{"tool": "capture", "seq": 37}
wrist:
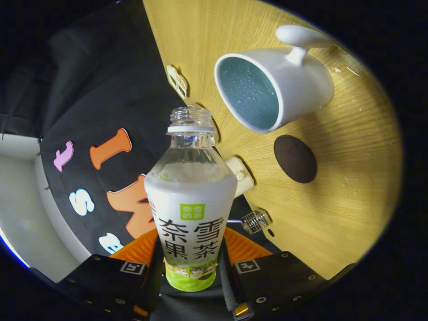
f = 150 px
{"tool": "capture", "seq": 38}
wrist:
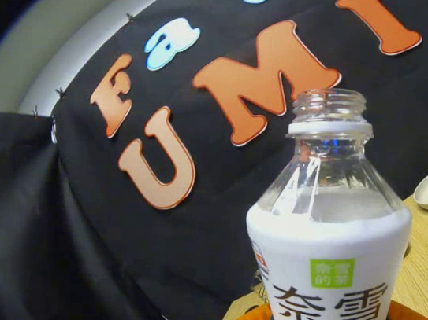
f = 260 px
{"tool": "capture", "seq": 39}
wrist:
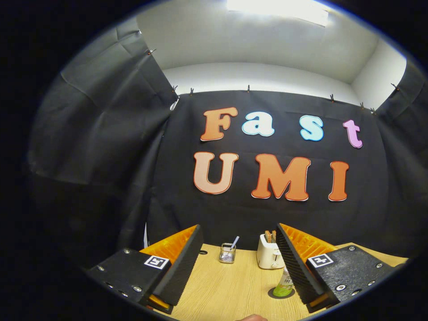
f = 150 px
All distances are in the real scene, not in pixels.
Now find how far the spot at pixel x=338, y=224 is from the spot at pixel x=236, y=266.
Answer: 26.8 inches.
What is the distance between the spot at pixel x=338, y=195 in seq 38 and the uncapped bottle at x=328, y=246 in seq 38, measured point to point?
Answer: 0.7 inches.
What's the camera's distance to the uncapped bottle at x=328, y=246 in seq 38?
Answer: 2.4 inches.
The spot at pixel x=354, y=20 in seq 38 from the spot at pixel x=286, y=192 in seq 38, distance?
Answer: 30.4 inches.
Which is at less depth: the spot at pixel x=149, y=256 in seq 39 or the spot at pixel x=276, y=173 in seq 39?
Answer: The spot at pixel x=149, y=256 in seq 39.
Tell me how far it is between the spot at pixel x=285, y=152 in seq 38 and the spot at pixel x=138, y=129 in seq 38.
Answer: 20.0 inches.
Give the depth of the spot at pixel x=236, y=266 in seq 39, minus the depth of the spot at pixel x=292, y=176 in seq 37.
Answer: 8.4 inches.
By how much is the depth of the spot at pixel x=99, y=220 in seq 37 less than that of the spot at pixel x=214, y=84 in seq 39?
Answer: 37.3 inches.
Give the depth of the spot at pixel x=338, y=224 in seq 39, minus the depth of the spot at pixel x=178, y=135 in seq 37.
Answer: 19.1 inches.
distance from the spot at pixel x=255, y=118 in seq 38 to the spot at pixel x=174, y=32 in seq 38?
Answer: 21.4 inches.
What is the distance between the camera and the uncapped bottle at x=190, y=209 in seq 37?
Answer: 2.8 inches.
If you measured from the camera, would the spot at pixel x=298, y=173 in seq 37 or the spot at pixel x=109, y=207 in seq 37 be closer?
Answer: The spot at pixel x=298, y=173 in seq 37.
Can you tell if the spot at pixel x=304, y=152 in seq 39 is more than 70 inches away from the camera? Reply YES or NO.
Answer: NO.
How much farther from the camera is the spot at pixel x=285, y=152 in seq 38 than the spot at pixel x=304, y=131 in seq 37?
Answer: 18.1 inches.
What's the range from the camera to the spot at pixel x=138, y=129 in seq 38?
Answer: 33.7 inches.
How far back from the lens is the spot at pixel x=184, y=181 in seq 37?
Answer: 2.9 inches.
